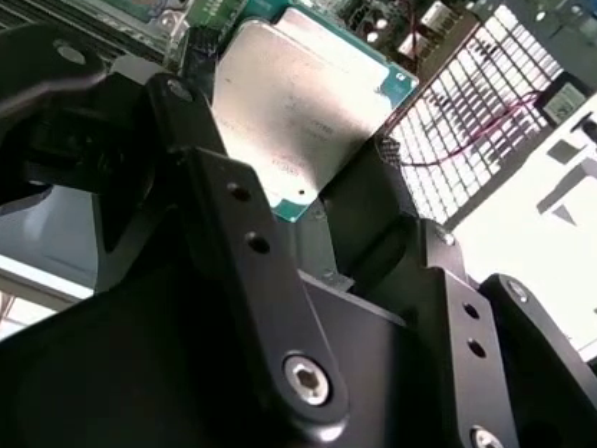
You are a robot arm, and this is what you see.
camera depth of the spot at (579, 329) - 21.1 in.
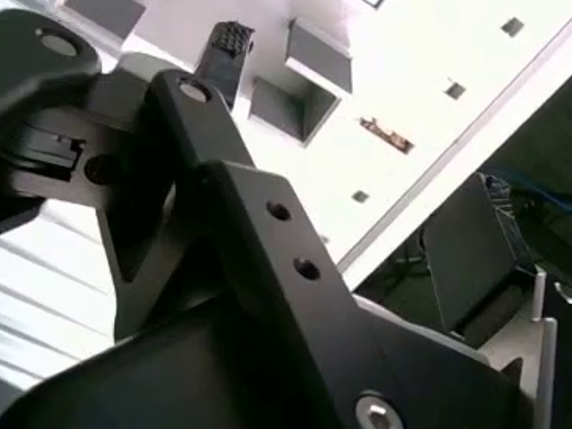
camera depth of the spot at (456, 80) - 12.6 in.
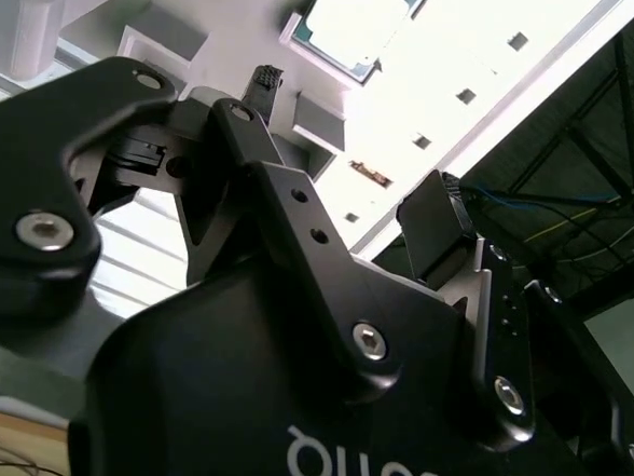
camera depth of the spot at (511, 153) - 46.0 in.
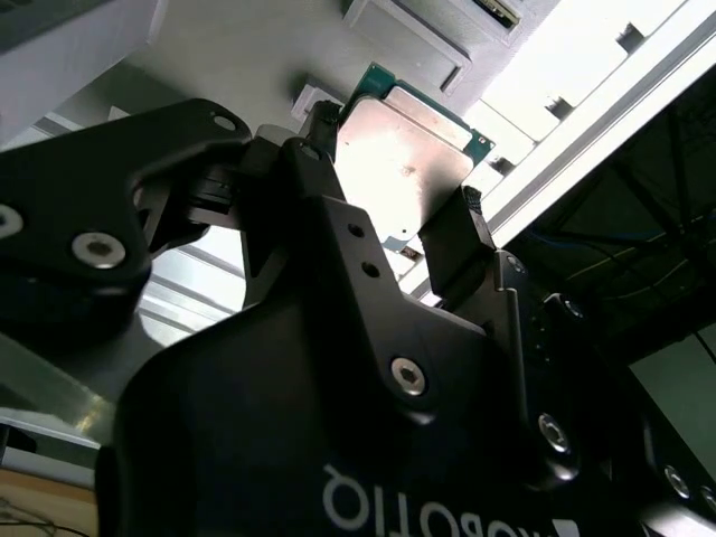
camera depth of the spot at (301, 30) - 7.8 in.
